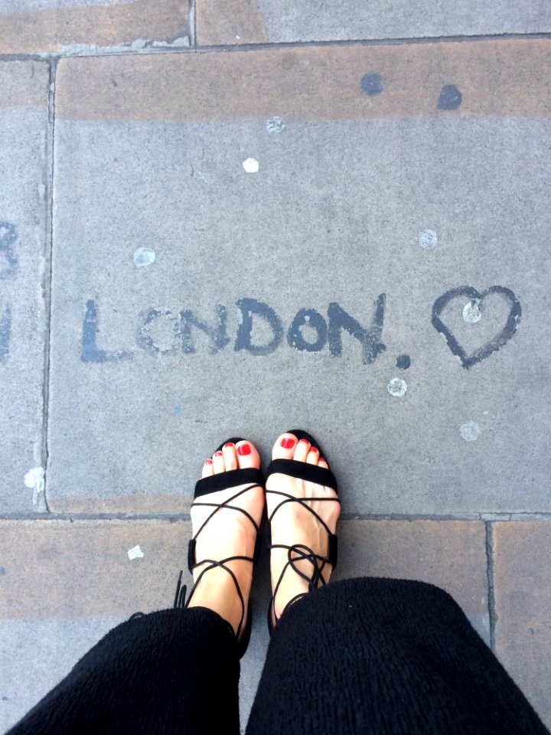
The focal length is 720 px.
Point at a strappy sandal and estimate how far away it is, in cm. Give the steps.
Pixel: (192, 562)
Edge pixels: (229, 439), (239, 657)
Size in pixels = sqrt((239 - 229)^2 + (657 - 439)^2) = 218 px
Real size: about 23.0 cm
Distance from the camera = focal length * real size / size in pixels = 720 * 23.0 / 218 = 76.0 cm
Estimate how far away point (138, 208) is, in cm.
79.3
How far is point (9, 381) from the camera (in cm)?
78.9
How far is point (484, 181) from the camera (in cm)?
78.4
